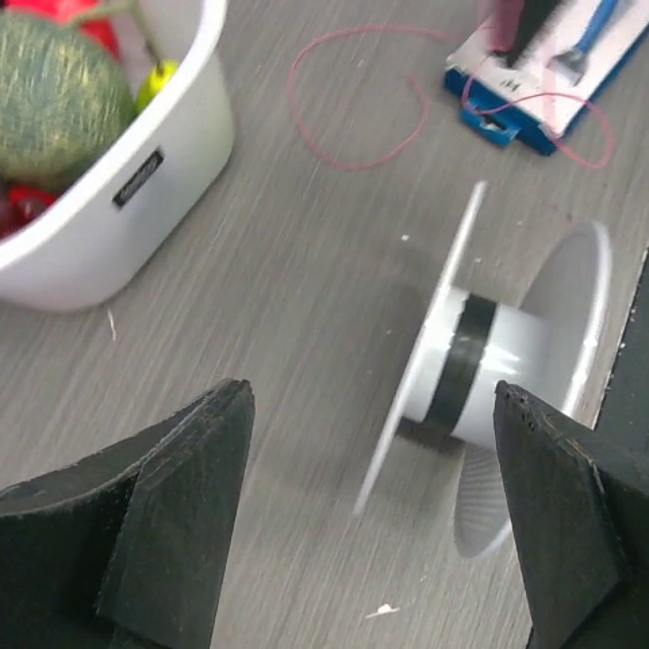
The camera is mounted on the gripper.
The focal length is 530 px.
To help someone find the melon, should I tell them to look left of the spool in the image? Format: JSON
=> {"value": "yes"}
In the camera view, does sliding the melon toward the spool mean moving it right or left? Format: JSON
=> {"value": "right"}
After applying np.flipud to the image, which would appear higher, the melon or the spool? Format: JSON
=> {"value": "the spool"}
